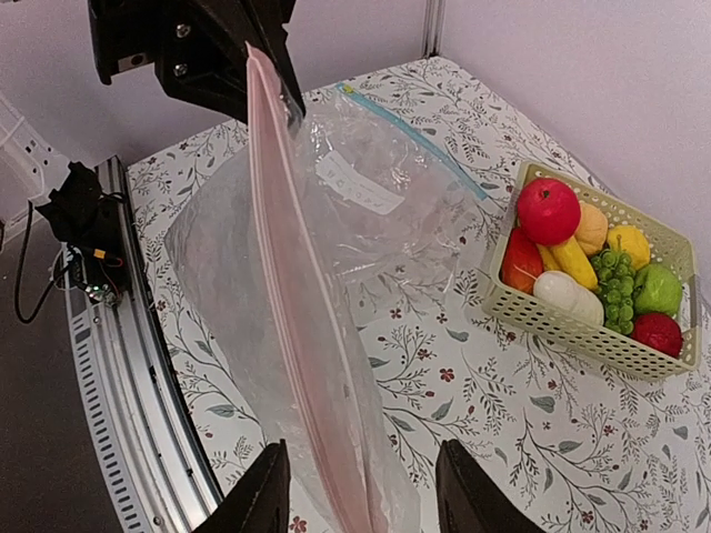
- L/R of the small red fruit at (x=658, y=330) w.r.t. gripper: right
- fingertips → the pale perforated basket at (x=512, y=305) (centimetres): 33.8
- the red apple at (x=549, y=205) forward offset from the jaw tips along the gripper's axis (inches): 11.6
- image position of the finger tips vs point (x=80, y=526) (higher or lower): higher
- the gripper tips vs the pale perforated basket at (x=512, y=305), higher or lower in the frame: lower
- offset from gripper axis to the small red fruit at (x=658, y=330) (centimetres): right 35.1, down 12.8
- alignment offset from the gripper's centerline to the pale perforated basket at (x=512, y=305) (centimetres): right 16.8, down 11.8
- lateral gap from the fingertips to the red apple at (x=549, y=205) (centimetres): right 20.5
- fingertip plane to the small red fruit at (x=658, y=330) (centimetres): 21.3
